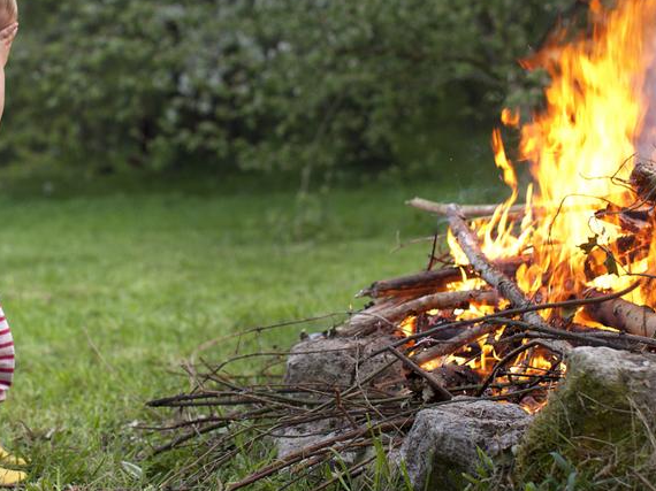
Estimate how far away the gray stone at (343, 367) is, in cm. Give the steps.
Edges: (285, 364), (401, 365)
Physical size ≈ 33.8 cm
Size in pixels = sqrt((401 - 285)^2 + (365 - 364)^2) = 116 px
Focal length ≈ 1250 px
Depth = focal length * physical size / size in pixels = 1250 * 33.8 / 116 = 364.2 cm
